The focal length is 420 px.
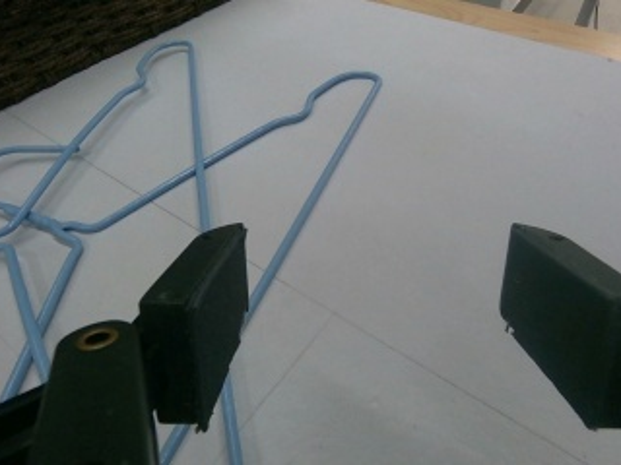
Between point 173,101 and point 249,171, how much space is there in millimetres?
101

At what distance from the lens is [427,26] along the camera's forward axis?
0.362 metres

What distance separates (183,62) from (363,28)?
0.156m

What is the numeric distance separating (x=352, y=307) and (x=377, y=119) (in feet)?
0.471

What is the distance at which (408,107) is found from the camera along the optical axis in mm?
283

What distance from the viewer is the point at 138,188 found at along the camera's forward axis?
0.249 meters

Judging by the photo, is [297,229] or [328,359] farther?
[297,229]

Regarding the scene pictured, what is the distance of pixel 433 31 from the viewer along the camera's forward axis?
354 mm

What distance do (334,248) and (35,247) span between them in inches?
6.07

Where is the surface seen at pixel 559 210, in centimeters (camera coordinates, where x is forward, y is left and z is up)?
(21.3, -13.1, 1.2)

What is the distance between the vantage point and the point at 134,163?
0.264 m

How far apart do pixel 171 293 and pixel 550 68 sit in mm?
336

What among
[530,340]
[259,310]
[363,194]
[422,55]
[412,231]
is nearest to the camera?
[530,340]

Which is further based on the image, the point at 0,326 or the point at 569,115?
the point at 569,115

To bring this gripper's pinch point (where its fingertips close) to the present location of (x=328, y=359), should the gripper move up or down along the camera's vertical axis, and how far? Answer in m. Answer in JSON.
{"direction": "down", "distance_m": 0.045}

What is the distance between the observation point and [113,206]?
9.50 inches

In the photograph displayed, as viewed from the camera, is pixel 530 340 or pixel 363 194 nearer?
pixel 530 340

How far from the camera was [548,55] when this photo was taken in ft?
1.037

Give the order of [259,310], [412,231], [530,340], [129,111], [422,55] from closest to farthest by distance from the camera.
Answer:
1. [530,340]
2. [259,310]
3. [412,231]
4. [129,111]
5. [422,55]

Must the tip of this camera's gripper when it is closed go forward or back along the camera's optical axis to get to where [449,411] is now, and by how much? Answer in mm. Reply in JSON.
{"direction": "forward", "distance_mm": 42}

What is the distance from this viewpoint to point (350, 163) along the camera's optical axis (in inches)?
9.84

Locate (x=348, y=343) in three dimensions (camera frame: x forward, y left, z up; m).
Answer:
(0.175, -0.016, -0.046)

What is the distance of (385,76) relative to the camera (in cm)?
31.1

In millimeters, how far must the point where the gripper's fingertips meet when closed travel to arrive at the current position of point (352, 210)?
115

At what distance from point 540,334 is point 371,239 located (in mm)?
129

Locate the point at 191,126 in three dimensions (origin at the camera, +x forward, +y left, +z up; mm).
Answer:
(287, 79, 71)

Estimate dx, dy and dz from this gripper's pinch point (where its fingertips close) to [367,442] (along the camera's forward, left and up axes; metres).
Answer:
(0.038, -0.005, -0.069)
